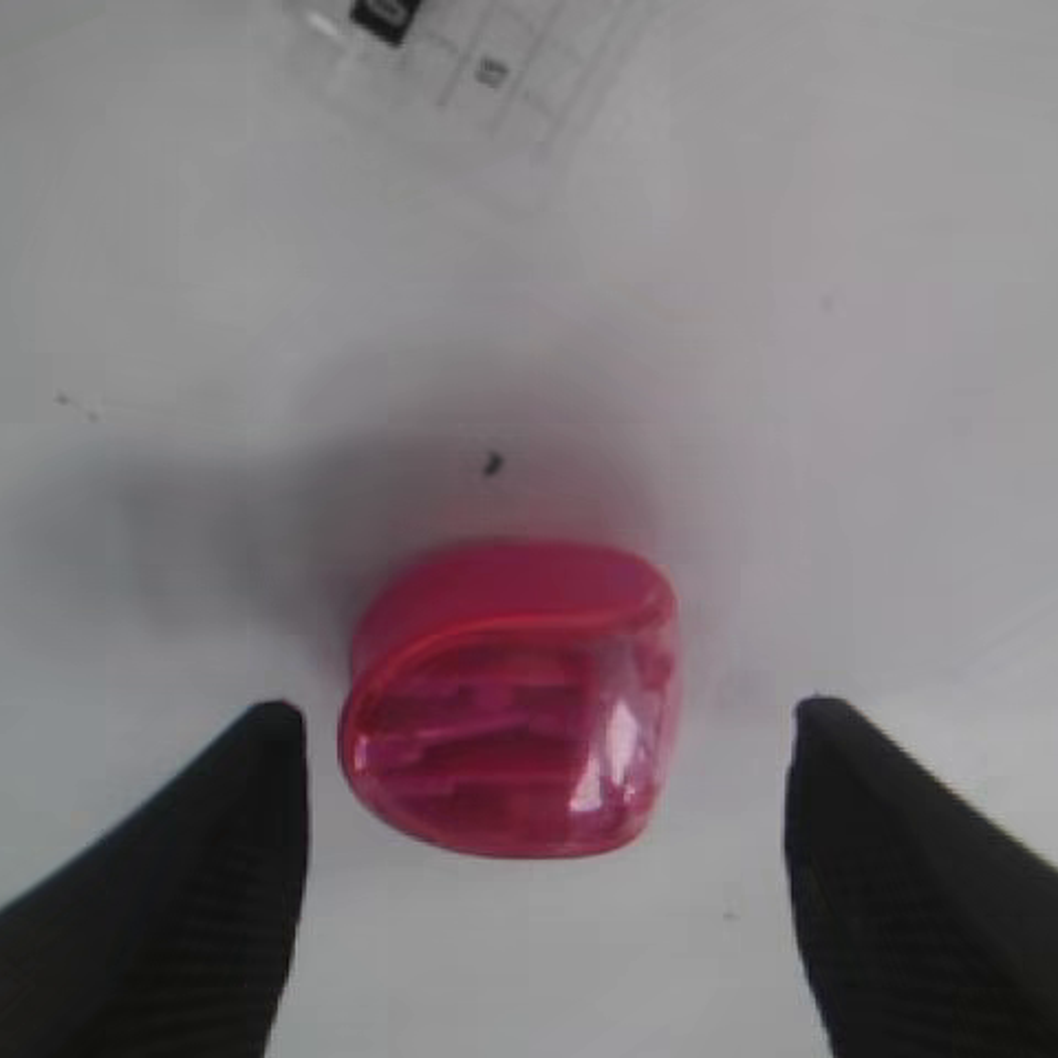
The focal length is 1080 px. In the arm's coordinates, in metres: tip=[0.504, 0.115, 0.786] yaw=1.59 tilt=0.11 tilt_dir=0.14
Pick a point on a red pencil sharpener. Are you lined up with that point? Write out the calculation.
Red pencil sharpener: at (512, 715)
Going straight down, the gripper lands at: (550, 746)
Offset right in the picture ≈ -0.004 m
Offset up in the picture ≈ 0.004 m
Picture right, in the arm's axes = (cos(yaw), sin(yaw)) = (cos(1.59), sin(1.59)) = (-0.019, 1.000)
Picture up, in the arm's axes = (-sin(yaw), cos(yaw)) = (-1.000, -0.019)
Move = offset right * picture right + offset up * picture up = -0.004 * (-0.019, 1.000) + 0.004 * (-1.000, -0.019) = (-0.004, -0.004) m
Goal = tip + move = (0.504, 0.115) + (-0.004, -0.004) = (0.500, 0.111) m
Length of the move = sqrt((-0.004)^2 + (-0.004)^2) = 0.006 m
Lined up (within 0.02 m)? 0.006 < 0.02, so yes
